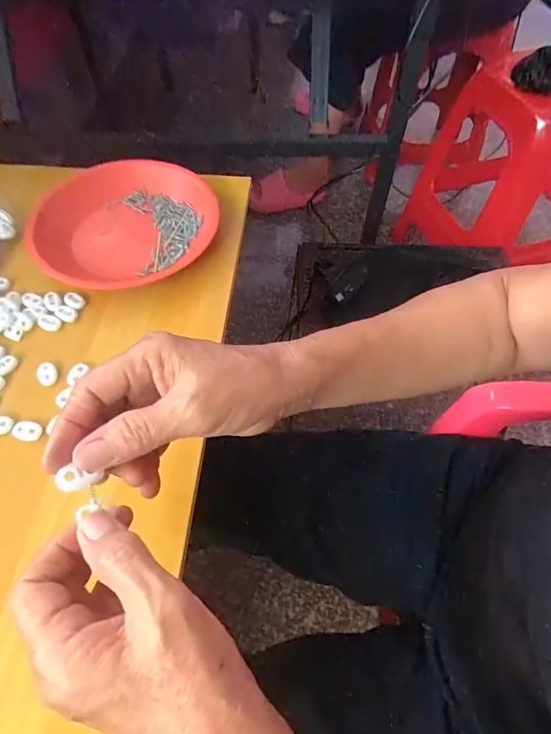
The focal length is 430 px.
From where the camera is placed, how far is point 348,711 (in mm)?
364

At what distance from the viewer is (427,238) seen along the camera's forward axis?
4.057 ft

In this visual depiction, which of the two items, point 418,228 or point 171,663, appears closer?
point 171,663

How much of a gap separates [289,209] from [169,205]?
84.0cm

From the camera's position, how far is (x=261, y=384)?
0.237 m

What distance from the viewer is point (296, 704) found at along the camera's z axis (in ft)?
1.214

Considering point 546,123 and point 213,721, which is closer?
point 213,721

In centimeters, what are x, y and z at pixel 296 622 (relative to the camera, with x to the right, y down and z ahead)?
(3.6, 44.1, 73.2)

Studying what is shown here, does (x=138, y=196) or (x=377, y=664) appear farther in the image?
(x=138, y=196)

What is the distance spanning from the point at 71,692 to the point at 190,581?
2.061 feet

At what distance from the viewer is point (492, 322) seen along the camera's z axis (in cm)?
32.1

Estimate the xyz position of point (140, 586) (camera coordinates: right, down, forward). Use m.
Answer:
(-0.058, 0.094, 0.182)

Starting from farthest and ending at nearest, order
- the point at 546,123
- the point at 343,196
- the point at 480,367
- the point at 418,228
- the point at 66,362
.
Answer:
the point at 343,196 → the point at 418,228 → the point at 546,123 → the point at 66,362 → the point at 480,367

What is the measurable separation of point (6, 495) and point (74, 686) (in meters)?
0.204

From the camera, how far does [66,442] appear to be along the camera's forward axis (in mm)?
217

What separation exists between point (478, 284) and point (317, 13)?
20.36 inches

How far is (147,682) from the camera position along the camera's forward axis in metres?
0.168

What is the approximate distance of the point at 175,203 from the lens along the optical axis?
493 mm

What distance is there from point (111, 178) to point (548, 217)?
1.151 metres

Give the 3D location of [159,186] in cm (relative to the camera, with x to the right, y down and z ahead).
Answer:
(-13.5, -21.0, 49.6)

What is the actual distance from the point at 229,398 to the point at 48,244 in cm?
33.2

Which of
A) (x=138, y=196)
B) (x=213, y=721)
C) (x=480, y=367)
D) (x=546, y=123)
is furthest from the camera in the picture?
(x=546, y=123)

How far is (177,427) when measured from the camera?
0.221 metres
